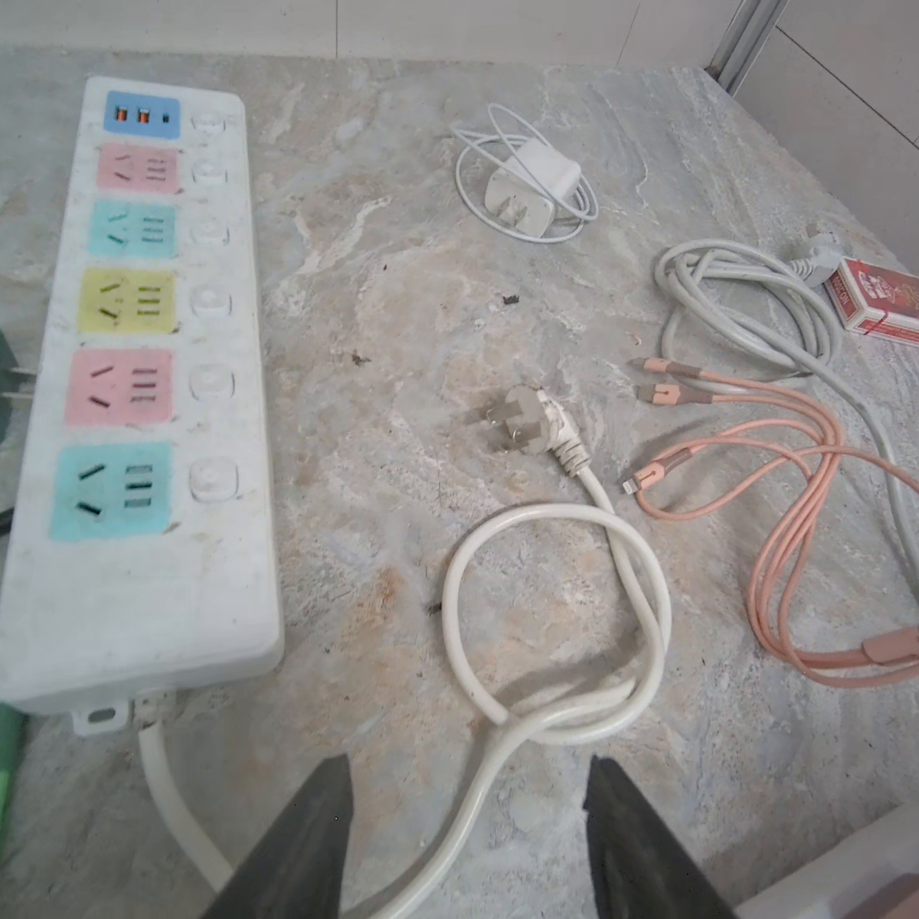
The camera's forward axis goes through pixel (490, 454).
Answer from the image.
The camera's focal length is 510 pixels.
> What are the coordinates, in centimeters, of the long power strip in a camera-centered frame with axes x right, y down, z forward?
(-10.4, 3.4, 16.1)
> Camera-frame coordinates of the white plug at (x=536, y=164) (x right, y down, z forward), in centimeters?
(4.5, -20.5, 34.7)
